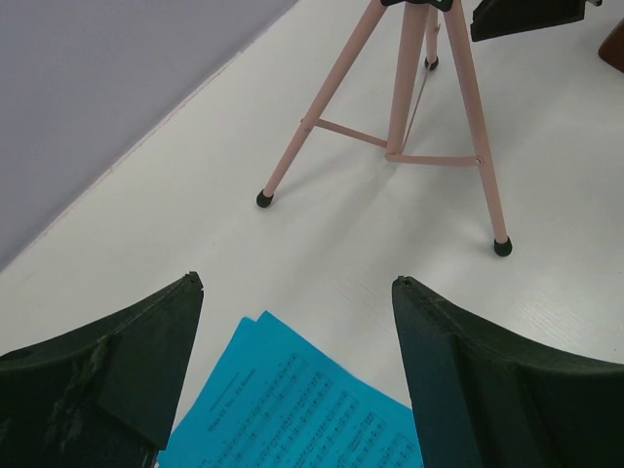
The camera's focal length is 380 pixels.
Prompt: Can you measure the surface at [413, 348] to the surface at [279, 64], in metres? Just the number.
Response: 0.575

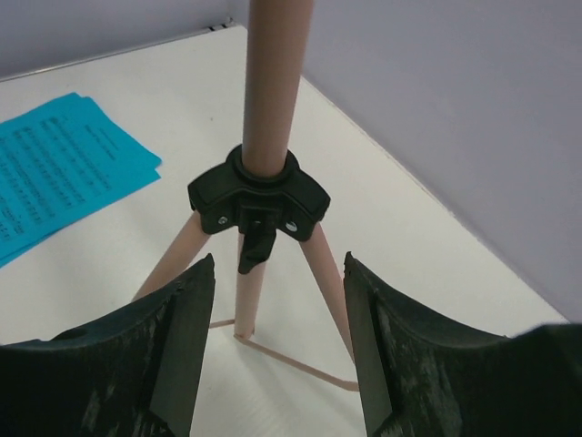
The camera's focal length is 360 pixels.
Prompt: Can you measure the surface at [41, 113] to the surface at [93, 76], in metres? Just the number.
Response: 0.110

